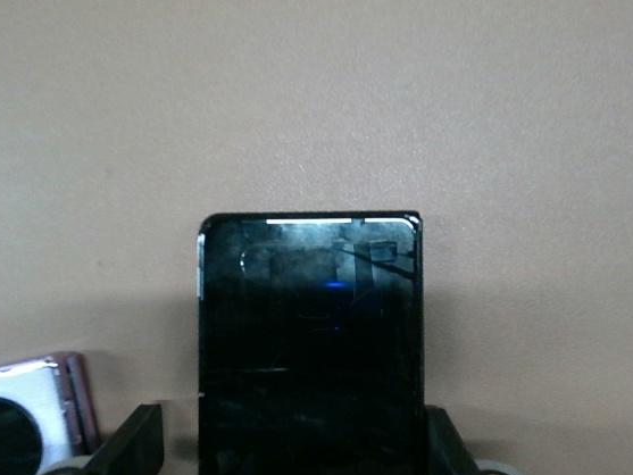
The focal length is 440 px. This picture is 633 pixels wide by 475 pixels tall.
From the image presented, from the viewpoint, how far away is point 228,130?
150 millimetres

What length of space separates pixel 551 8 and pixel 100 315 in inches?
7.23

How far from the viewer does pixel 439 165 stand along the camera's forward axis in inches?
5.77

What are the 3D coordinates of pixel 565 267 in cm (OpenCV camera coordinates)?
(8.2, 1.0, 14.3)

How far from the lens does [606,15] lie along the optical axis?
14.5 centimetres

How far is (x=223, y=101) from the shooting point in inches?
5.94

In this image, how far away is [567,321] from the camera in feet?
0.469

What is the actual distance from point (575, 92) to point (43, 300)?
194mm

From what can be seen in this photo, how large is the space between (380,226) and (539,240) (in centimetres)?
5.5

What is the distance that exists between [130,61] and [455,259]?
12.9cm

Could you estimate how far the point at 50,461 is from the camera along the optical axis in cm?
13.5

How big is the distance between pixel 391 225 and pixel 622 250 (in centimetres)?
7.8

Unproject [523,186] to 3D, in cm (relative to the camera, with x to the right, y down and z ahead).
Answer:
(6.8, -1.7, 14.5)

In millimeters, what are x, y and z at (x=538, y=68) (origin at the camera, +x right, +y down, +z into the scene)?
(73, -56, 146)

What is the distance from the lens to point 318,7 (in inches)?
5.90

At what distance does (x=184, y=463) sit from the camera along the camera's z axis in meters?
0.148

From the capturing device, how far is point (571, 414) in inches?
5.59
